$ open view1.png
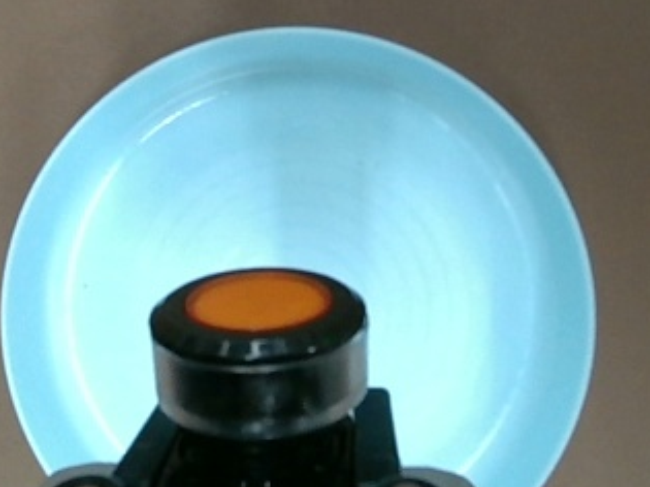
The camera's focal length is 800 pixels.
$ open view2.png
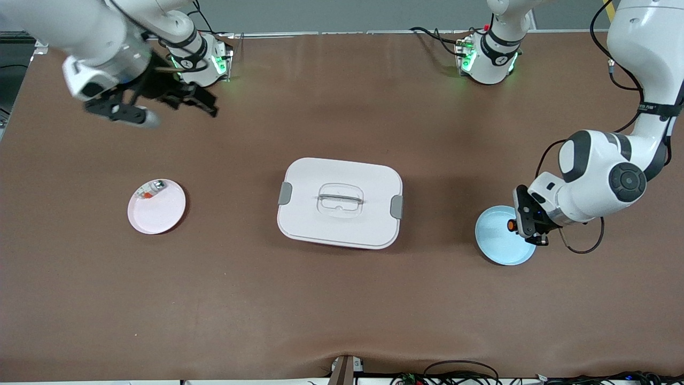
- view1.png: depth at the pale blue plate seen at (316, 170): 0.259 metres.
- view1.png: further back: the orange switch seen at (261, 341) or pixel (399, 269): Pixel (399, 269).
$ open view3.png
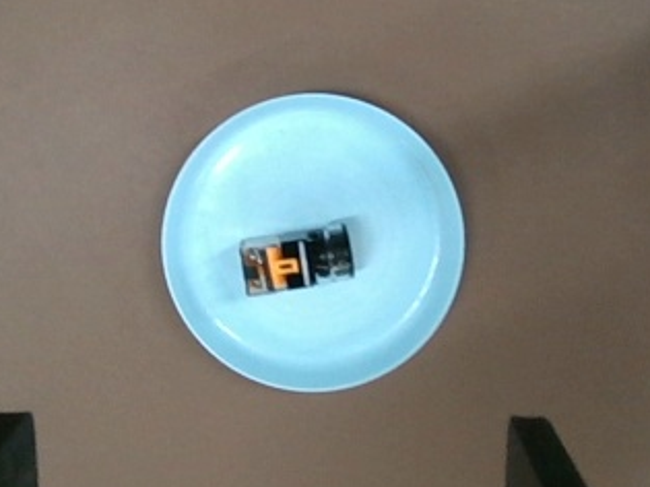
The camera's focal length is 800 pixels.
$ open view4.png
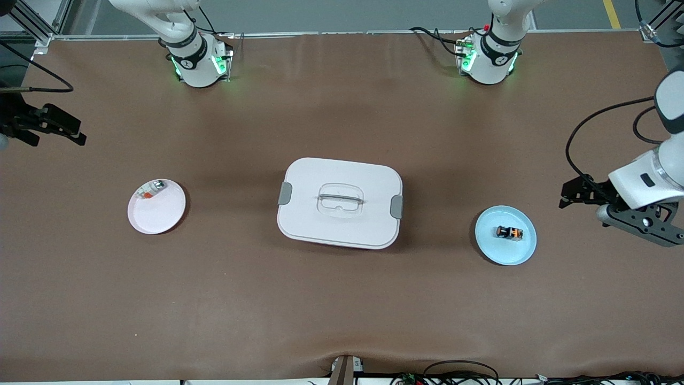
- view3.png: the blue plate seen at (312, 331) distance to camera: 0.521 metres.
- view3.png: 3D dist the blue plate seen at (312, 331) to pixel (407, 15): 0.209 metres.
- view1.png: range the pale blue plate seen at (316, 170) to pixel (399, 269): 0.043 metres.
